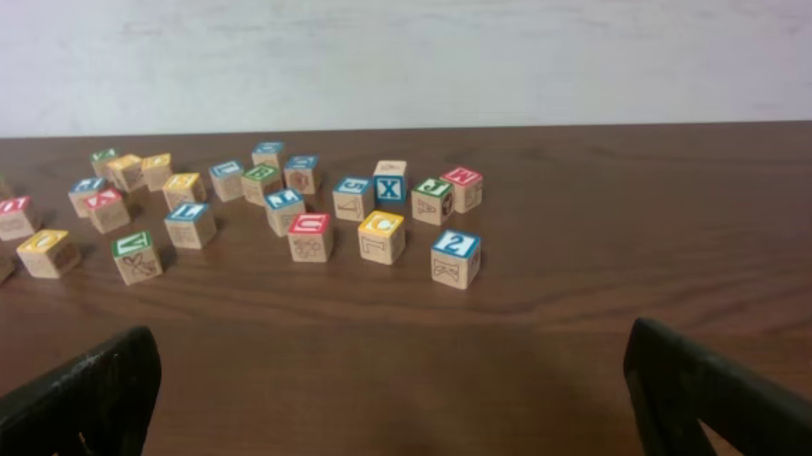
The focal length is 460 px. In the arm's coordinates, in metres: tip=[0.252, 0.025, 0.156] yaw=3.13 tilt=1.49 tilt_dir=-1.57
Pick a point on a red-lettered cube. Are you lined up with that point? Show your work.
Red-lettered cube: pixel (311, 235)
Spot straight below the gripper: below the picture
Error right in the picture: about -0.072 m
Error up in the picture: about 0.245 m
Picture right, in the arm's axes = (cos(yaw), sin(yaw)) = (cos(3.13), sin(3.13)) = (-1.000, 0.012)
Picture up, in the arm's axes = (-sin(yaw), cos(yaw)) = (-0.012, -1.000)
Move = error right * picture right + error up * picture up = -0.072 * (-1.000, 0.012) + 0.245 * (-0.012, -1.000) = (0.069, -0.246) m
Target = tip + move = (0.252, 0.025) + (0.069, -0.246) = (0.321, -0.221) m
Distance to move = sqrt(0.069^2 + (-0.246)^2) = 0.255 m
Lined up (within 0.02 m)? 0.255 >= 0.02, so no
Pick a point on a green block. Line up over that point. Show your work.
Green block: pixel (135, 242)
Spot straight below the gripper: below the picture
Error right in the picture: about -0.218 m
Error up in the picture: about 0.243 m
Picture right, in the arm's axes = (cos(yaw), sin(yaw)) = (cos(3.13), sin(3.13)) = (-1.000, 0.012)
Picture up, in the arm's axes = (-sin(yaw), cos(yaw)) = (-0.012, -1.000)
Move = error right * picture right + error up * picture up = -0.218 * (-1.000, 0.012) + 0.243 * (-0.012, -1.000) = (0.215, -0.246) m
Target = tip + move = (0.252, 0.025) + (0.215, -0.246) = (0.467, -0.221) m
Distance to move = sqrt(0.215^2 + (-0.246)^2) = 0.327 m
Already lined up (within 0.02 m)? 0.327 >= 0.02, so no
